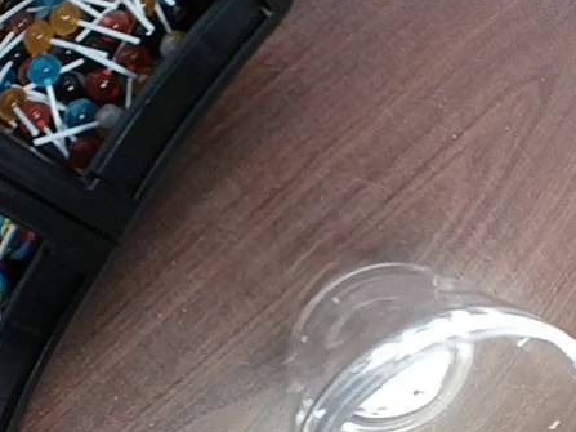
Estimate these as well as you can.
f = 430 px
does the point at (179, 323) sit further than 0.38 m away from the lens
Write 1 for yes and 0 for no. 0
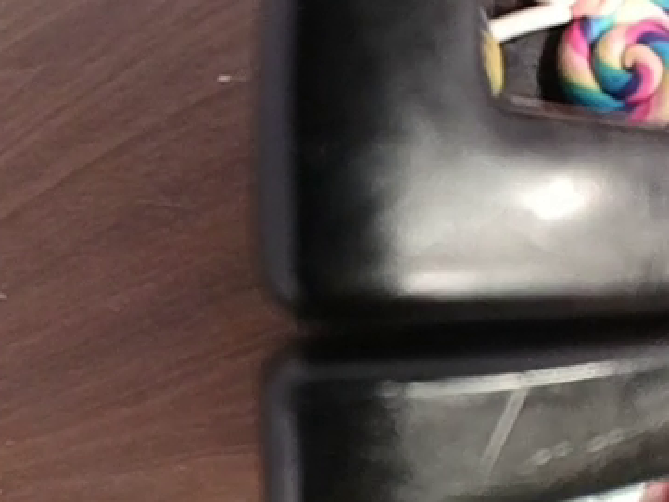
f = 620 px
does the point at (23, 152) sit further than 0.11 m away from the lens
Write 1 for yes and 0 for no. 1
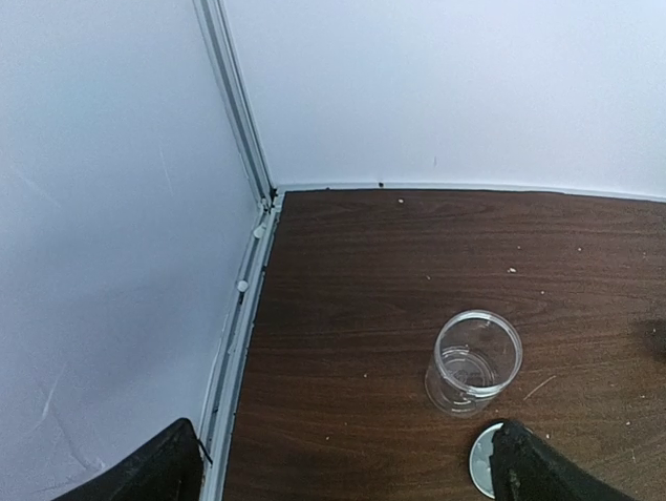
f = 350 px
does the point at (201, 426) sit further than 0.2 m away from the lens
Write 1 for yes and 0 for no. 1
